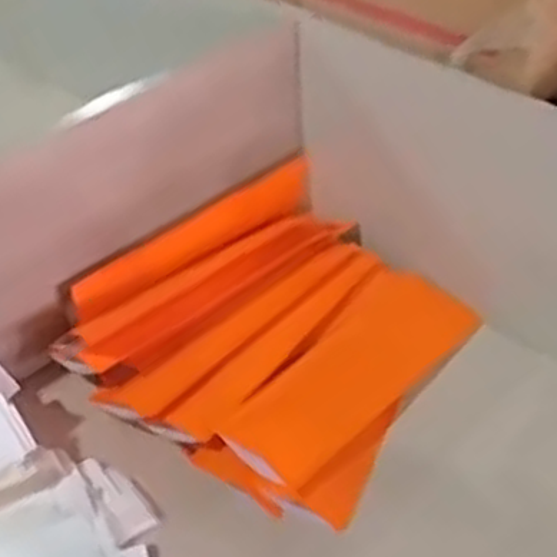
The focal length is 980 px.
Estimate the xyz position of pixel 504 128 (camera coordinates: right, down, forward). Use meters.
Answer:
(0.176, -0.116, 0.799)

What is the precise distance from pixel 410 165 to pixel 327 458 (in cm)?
27.6

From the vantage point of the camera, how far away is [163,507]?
2.348 ft

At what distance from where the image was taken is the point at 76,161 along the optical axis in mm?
819

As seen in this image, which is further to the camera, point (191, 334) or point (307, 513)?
point (191, 334)

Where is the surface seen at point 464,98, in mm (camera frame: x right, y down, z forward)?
(146, -141, 803)

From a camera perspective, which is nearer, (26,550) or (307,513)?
(26,550)

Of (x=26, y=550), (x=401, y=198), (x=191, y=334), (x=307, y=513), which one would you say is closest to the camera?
(x=26, y=550)

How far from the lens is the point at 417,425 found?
774mm

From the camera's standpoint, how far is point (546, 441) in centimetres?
75.8

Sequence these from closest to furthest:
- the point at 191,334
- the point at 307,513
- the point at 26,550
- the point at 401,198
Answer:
the point at 26,550 < the point at 307,513 < the point at 191,334 < the point at 401,198

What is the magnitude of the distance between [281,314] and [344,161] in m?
0.172

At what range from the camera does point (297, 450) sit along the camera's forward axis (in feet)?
2.465

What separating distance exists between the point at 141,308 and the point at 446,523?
0.282 metres

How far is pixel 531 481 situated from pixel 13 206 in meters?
0.460

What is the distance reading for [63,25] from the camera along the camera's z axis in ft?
3.657

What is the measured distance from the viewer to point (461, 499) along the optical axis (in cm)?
72.6

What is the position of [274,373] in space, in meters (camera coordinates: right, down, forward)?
(-0.004, 0.076, 0.785)

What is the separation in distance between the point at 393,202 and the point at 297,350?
0.184 m

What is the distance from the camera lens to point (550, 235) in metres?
0.838

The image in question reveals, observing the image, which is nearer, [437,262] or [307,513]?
[307,513]

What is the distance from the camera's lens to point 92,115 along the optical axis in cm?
81.8

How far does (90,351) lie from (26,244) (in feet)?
0.367
